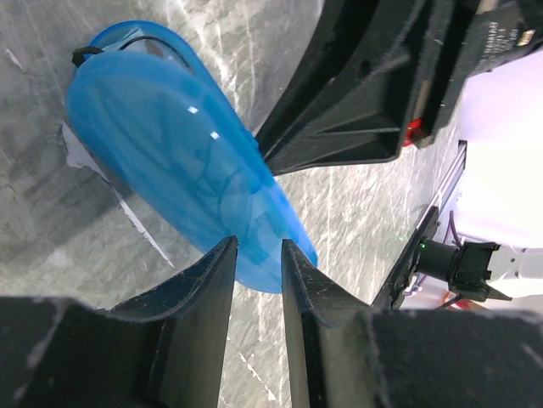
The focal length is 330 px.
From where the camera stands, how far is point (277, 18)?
0.217 m

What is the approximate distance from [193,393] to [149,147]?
0.286ft

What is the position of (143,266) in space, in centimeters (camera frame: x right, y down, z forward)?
(-7.2, 3.4, 18.7)

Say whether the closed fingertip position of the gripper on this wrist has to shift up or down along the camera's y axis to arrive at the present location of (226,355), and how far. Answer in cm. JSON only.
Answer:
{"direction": "down", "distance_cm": 10.2}

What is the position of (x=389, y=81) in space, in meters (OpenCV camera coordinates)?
(0.060, -0.063, 0.166)

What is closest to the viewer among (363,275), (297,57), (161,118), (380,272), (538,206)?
(161,118)

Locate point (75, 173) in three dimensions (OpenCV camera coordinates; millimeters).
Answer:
(-87, -14, 148)

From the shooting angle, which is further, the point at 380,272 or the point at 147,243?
the point at 380,272

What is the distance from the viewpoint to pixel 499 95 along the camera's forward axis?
0.600m

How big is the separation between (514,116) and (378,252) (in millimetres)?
403

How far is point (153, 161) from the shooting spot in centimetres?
13.0

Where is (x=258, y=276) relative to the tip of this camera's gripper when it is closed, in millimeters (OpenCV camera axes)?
(0, 19, 25)

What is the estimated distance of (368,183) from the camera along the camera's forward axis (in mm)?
386

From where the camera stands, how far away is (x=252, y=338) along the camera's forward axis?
11.25 inches

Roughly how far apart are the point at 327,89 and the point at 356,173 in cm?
20.3

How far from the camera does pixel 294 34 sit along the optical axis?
0.763 ft

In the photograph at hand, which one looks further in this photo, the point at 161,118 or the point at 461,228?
the point at 461,228

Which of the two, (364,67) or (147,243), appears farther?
(147,243)

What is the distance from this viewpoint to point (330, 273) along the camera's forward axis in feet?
1.216

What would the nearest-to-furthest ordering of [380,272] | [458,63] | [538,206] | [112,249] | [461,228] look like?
[458,63]
[112,249]
[380,272]
[538,206]
[461,228]

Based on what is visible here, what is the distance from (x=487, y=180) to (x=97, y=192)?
0.817 m

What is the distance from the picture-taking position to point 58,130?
139 millimetres

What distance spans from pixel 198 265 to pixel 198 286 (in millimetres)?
18

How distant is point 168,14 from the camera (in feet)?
0.531

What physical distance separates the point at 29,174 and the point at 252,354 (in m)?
0.229

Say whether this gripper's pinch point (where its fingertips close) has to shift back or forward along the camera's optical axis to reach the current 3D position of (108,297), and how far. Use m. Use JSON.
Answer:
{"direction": "forward", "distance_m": 0.026}

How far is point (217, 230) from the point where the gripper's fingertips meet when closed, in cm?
2.0
